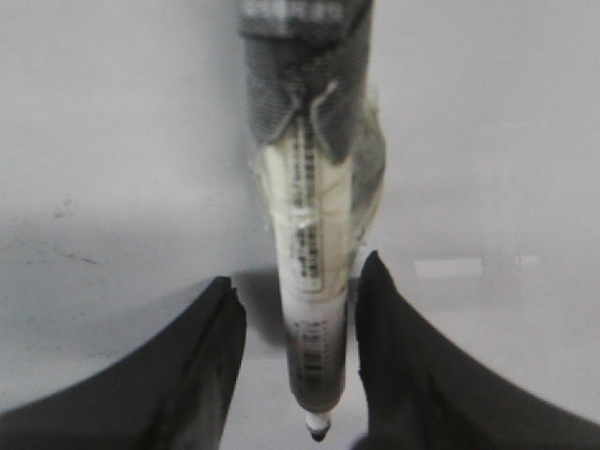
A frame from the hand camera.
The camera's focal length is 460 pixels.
Tell me the distance from the viewpoint to the marker near (x=314, y=310).
~93 millimetres
Could you estimate how far pixel (x=190, y=236) is from the camera?
~111 millimetres
Looking at this photo, what's the depth of pixel (x=172, y=283)?
~119 millimetres
